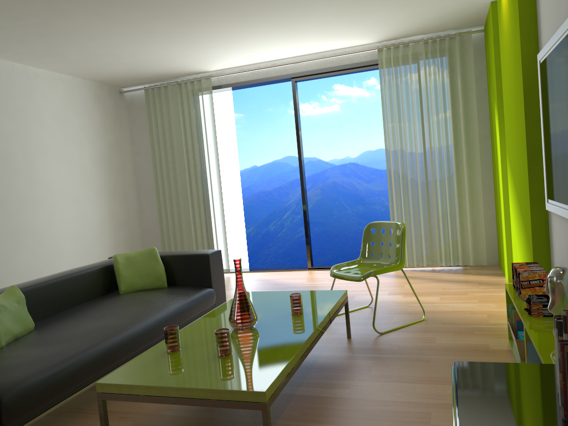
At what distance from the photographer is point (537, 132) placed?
309cm

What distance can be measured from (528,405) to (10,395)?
209 centimetres

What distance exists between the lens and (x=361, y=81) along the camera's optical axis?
11931 mm

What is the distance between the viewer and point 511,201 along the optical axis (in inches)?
159

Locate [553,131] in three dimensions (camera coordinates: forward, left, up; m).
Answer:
(2.65, -1.45, 0.44)

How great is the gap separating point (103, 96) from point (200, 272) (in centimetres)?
346

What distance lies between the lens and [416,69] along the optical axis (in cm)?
552

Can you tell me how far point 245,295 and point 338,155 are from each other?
9759 millimetres

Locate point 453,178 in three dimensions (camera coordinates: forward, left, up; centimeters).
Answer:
(553, -190, 38)

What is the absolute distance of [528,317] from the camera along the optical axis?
8.02 feet

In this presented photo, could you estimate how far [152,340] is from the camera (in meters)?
3.18

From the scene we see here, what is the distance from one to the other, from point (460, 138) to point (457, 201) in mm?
703

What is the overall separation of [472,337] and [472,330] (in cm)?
14

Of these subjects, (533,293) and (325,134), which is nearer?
(533,293)

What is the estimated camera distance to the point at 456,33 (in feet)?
17.5

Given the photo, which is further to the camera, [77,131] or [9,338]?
[77,131]

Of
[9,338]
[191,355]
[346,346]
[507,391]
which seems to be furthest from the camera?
[346,346]

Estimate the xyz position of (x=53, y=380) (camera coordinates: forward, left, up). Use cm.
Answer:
(240, 112, -82)

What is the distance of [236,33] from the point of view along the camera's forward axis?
4786 millimetres

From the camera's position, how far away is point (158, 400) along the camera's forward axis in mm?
2086

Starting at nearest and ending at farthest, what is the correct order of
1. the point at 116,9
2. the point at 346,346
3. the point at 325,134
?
1. the point at 346,346
2. the point at 116,9
3. the point at 325,134

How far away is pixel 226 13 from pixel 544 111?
8.80 ft
